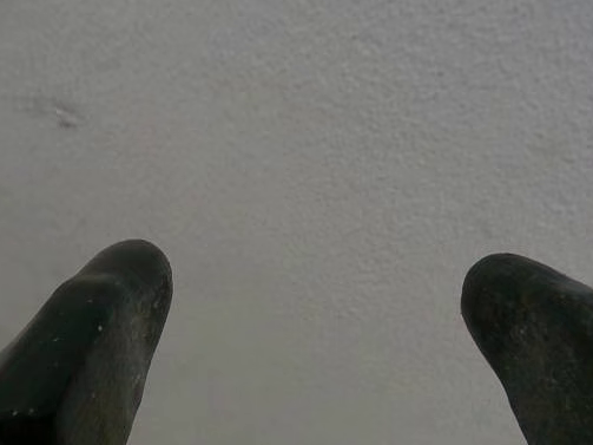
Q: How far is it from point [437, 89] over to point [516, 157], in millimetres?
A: ~37mm
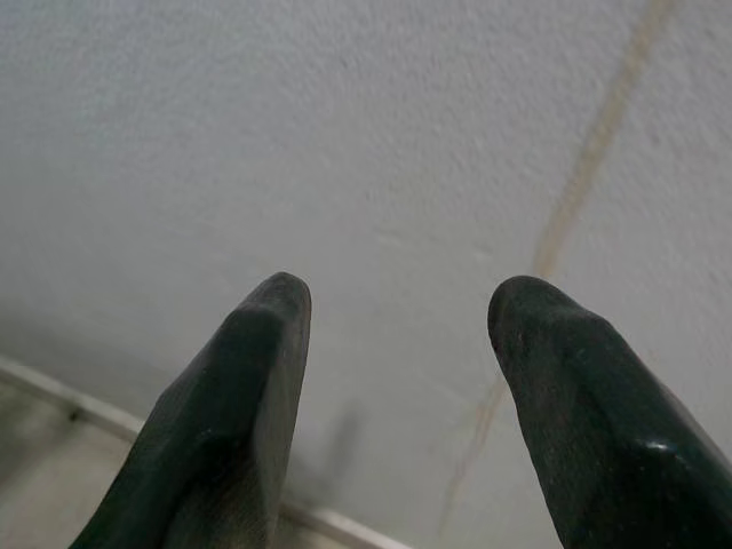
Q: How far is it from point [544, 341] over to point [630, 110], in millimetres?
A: ~99mm
